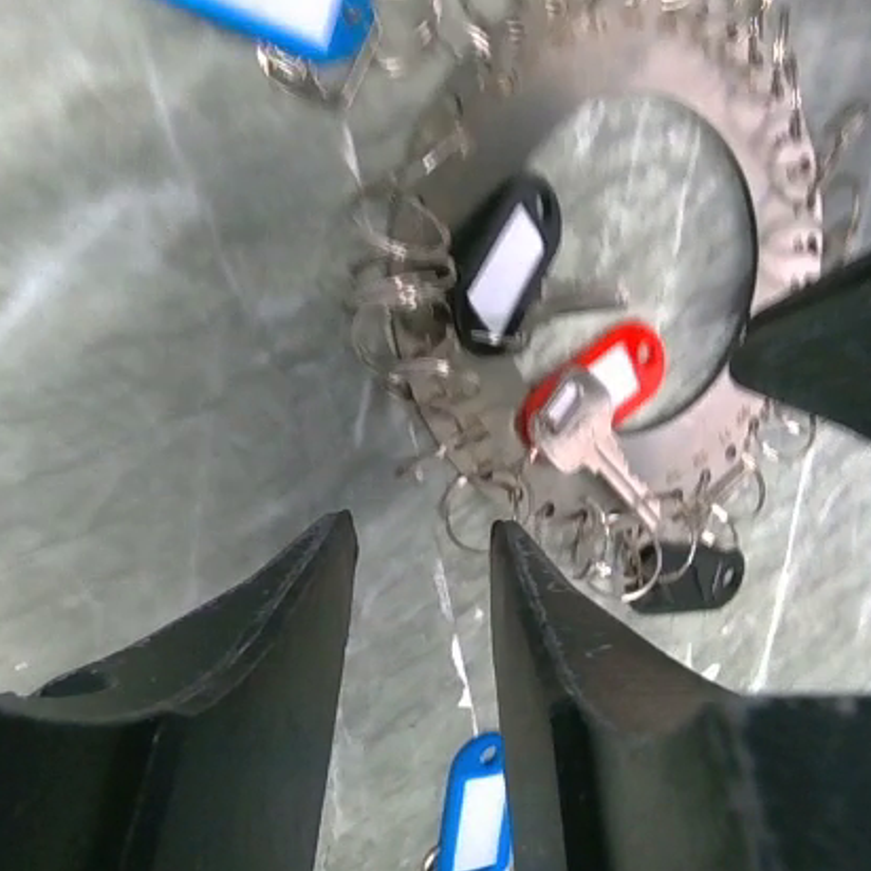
To slide the silver key seen at x=573, y=425 to the horizontal centre of the photo, which way should it move, left or right?
a. right
b. left

b

To reach the red tag seen at x=626, y=358 starting at the blue key seen at x=476, y=823, which would be the wrong way to move in the image, right or left?
a. left
b. right

a

If I push the red tag seen at x=626, y=358 from its left side, will it move away from the centre or toward the centre of the photo?
a. toward the centre
b. away from the centre

b

